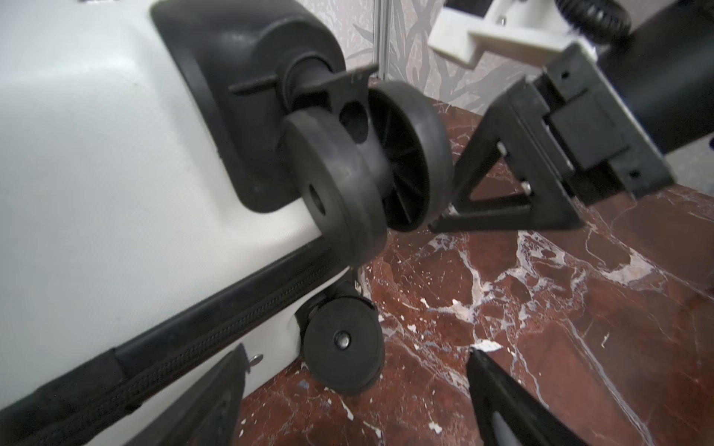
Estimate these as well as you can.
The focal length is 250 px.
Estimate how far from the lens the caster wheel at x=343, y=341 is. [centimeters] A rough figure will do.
18

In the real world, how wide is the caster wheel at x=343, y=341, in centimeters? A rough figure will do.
6

